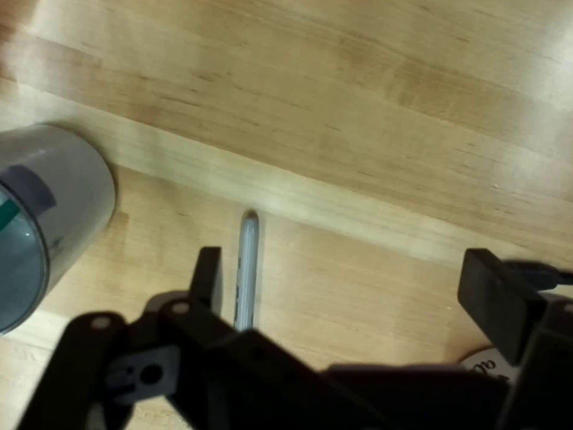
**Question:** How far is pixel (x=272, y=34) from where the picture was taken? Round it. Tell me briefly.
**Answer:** The depth of pixel (x=272, y=34) is 22 centimeters.

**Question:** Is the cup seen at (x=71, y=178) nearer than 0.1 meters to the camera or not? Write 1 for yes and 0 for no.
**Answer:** 0

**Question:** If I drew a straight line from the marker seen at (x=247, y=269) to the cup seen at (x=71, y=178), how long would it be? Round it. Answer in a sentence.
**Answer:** A string stretched from the marker seen at (x=247, y=269) to the cup seen at (x=71, y=178) would measure 11 centimeters.

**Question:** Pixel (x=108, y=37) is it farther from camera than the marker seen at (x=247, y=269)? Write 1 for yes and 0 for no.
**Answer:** 0

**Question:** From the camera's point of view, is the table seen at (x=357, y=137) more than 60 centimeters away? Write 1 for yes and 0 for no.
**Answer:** 0

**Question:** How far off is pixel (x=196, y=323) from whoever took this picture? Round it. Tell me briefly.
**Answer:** The z-distance from the camera to pixel (x=196, y=323) is 11 centimeters.

